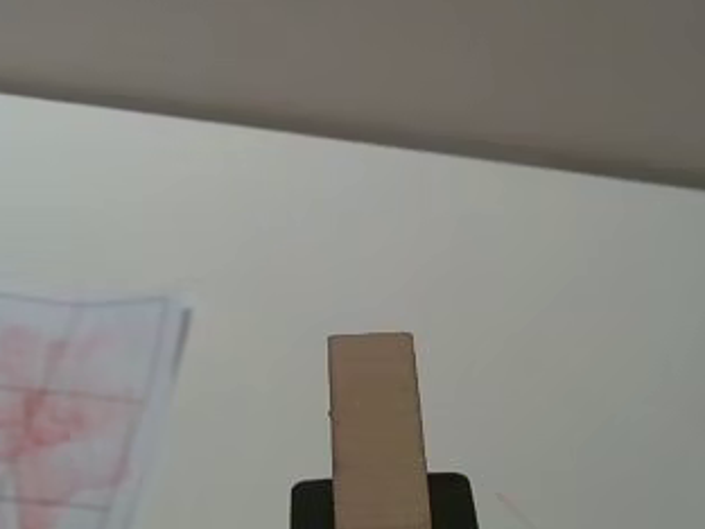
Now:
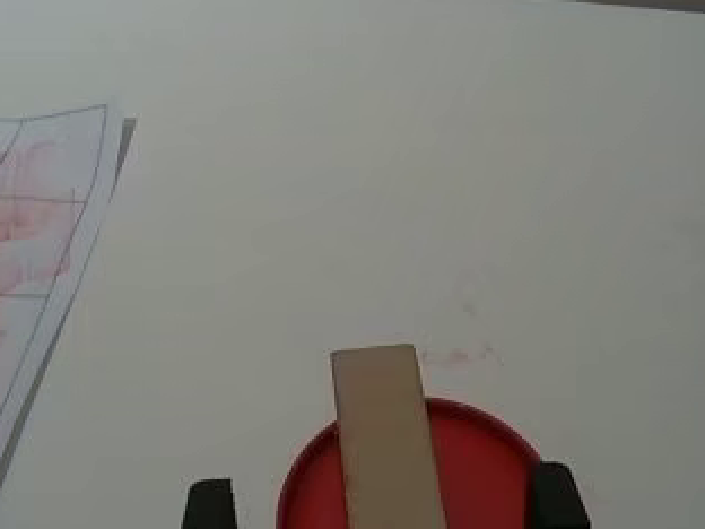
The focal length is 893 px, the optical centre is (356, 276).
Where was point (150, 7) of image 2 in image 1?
[208, 186]
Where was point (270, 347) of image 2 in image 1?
out of view
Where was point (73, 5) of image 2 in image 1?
[132, 180]
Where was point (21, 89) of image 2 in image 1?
[81, 271]
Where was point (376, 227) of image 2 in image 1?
hidden
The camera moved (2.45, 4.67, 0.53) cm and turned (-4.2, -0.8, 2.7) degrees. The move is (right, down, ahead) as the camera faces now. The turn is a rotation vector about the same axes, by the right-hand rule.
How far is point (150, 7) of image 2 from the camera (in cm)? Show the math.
In image 1: (208, 186)
Lens distortion: small
Corrected for the turn = (208, 186) rotated by (4.2, 0.8, -2.7) degrees = (214, 126)
Parallax in y = 126 - 7 = 119 px
Pixels from centre = 126 - 276 = -150 px
Depth = (focal length × move down - pixels from centre × move ahead) / parallax = (893 × 4.67 - (-150) × 0.53) / 119 = (4170.31 - (-79.5)) / 119 = 4249.81 / 119 = 35.7 cm
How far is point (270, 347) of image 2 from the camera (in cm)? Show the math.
In image 1: out of view, so can't triangulate
Estimated depth ≈ 25.5 cm
